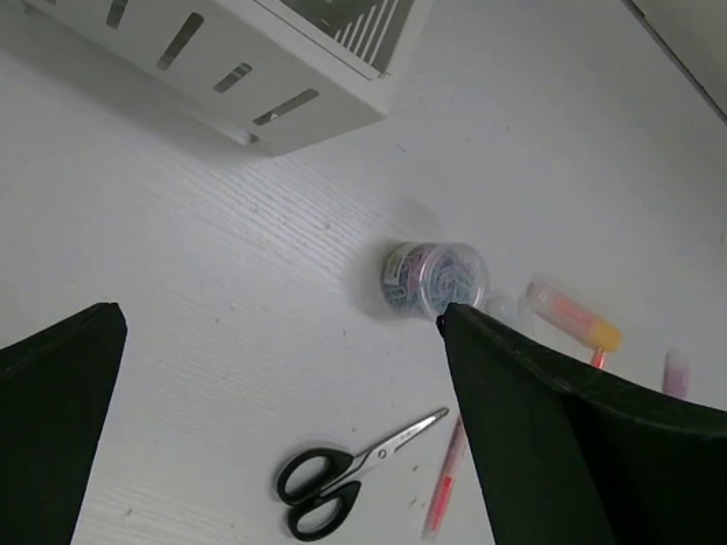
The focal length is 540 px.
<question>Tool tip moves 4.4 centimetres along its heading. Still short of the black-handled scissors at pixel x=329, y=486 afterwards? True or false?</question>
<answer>false</answer>
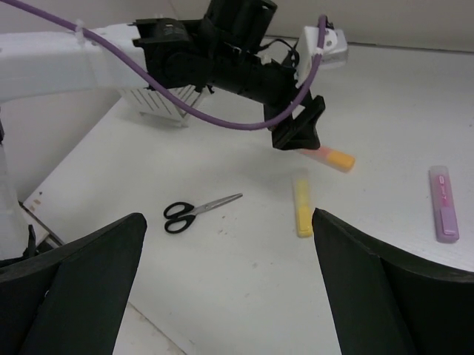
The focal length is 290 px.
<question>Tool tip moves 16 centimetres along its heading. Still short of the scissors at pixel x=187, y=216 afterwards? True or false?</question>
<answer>true</answer>
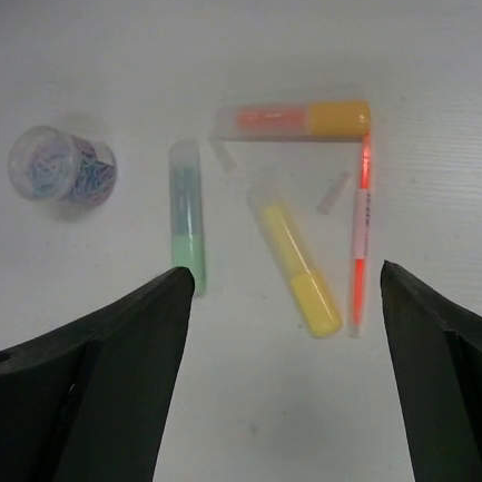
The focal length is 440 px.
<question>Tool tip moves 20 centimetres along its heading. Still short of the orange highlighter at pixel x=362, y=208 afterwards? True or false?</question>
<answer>false</answer>
